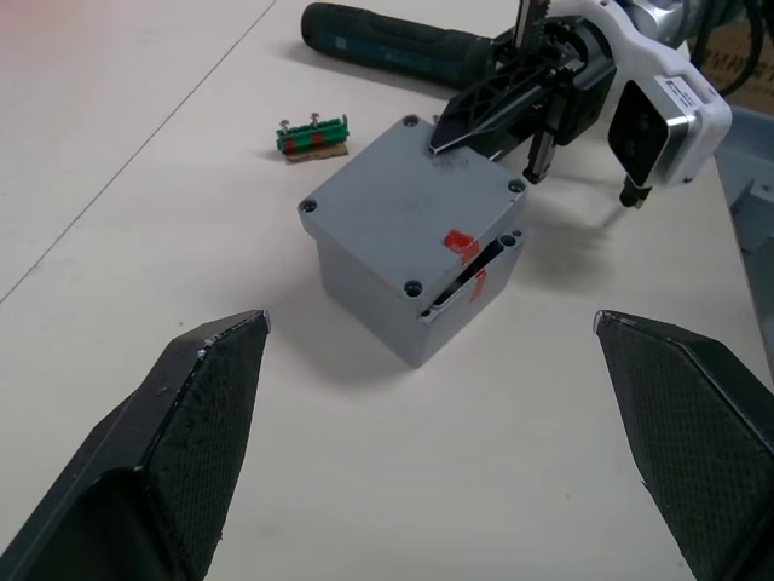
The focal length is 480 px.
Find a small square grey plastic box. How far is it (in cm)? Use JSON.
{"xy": [413, 226], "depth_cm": 20.0}
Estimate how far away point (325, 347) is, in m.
0.234
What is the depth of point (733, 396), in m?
0.064
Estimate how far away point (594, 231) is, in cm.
28.5
